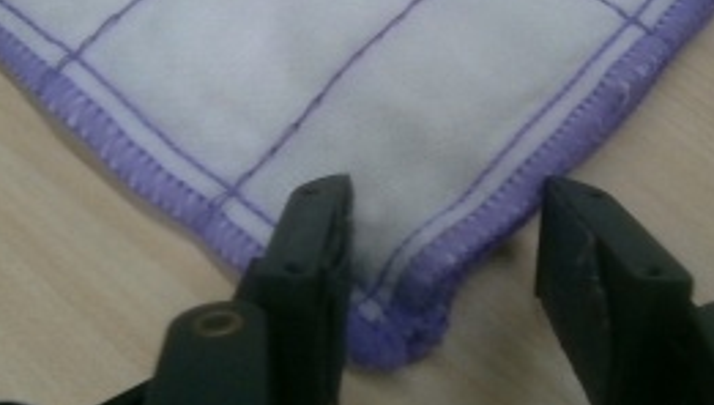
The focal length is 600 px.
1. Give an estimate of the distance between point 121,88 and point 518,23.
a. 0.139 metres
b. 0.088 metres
b.
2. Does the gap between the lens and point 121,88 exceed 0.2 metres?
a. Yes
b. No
b.
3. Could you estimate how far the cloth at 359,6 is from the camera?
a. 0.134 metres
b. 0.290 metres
a.
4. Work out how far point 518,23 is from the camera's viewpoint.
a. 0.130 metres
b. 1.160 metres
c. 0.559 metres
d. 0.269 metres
a.
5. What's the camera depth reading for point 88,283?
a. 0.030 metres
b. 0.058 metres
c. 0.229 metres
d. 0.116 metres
d.
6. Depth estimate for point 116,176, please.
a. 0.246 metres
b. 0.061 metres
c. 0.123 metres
c.
